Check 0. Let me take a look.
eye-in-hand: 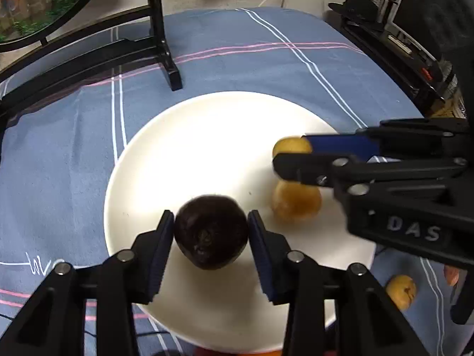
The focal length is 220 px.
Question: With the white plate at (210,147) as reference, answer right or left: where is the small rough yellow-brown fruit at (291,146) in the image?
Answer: Right

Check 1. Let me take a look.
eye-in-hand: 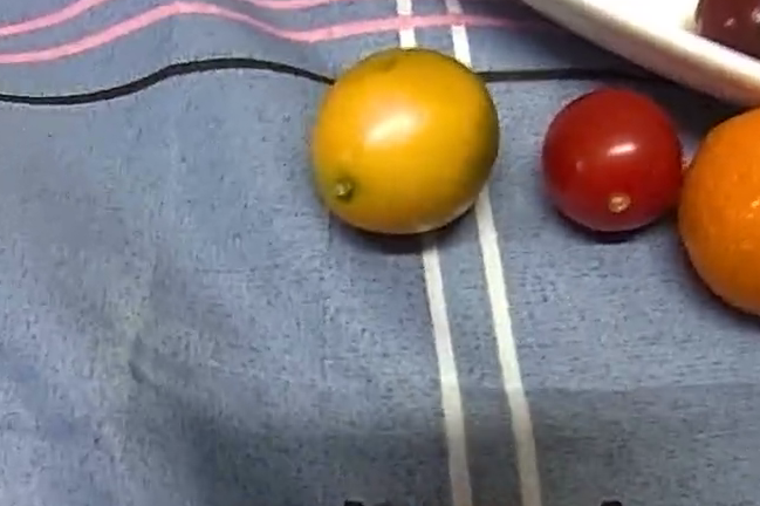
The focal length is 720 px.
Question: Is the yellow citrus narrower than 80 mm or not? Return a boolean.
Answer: True

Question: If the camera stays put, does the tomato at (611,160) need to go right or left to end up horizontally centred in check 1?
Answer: Left

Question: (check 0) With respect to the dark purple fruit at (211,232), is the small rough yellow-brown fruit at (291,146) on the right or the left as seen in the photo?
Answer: Right

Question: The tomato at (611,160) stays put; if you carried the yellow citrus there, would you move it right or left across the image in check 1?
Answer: Right

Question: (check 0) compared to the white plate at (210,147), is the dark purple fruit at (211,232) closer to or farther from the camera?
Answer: Closer

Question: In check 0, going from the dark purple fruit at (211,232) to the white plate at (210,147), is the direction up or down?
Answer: Up

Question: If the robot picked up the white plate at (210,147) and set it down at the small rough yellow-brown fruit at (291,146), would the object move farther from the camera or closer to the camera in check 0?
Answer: Closer

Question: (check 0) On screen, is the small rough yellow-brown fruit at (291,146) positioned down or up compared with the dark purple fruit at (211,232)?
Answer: Up

